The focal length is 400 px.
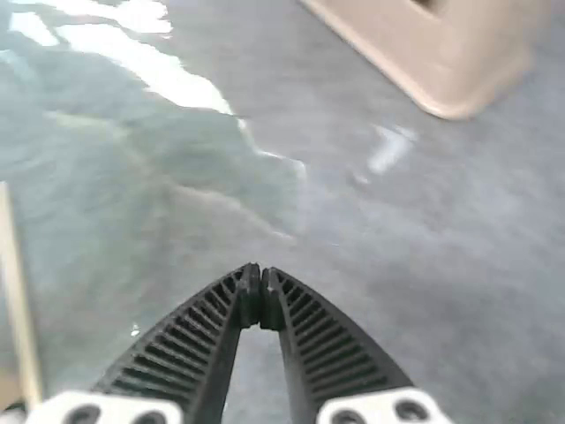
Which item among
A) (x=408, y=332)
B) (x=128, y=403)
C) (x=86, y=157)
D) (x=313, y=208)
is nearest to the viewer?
(x=128, y=403)

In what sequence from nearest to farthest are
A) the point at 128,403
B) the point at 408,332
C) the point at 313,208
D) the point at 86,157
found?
the point at 128,403, the point at 408,332, the point at 313,208, the point at 86,157

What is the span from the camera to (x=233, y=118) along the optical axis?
0.242m

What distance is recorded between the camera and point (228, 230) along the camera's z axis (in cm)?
22.0

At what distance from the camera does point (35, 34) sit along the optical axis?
0.288 m

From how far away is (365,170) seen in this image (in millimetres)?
221

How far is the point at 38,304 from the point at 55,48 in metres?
0.179

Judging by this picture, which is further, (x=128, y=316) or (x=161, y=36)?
(x=161, y=36)

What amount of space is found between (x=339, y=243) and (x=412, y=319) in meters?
0.051

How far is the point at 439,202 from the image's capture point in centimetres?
20.9

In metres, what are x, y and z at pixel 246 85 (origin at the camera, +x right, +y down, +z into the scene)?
(-0.028, -0.079, 0.249)

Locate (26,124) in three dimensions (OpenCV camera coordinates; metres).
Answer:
(-0.174, -0.058, 0.263)

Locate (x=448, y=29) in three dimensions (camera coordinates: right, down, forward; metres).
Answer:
(0.071, -0.083, 0.181)

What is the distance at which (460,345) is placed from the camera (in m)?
0.186

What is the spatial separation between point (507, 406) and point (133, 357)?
16.6 centimetres

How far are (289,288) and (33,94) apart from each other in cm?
25.0

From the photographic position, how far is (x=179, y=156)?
23.9 centimetres

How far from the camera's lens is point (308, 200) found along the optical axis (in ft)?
0.720

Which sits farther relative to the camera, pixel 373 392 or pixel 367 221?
pixel 367 221

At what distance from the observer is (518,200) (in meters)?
0.204

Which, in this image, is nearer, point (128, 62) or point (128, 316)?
point (128, 316)

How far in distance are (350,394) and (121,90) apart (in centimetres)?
24.7

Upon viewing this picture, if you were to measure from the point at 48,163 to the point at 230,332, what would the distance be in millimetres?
207
